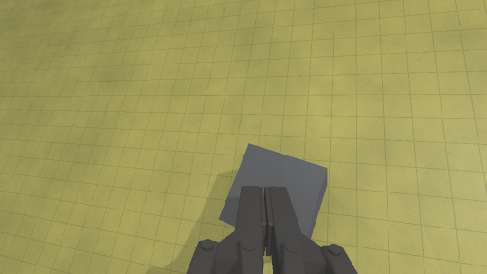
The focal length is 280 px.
* **shift to point the gripper at the block at (279, 173):** Right by 1 centimetre, up by 1 centimetre
* **delta to the spot at (416, 113) (gripper frame):** Right by 11 centimetres, up by 3 centimetres, forward by 7 centimetres
* **lens-to-block at (279, 173) distance:** 15 centimetres
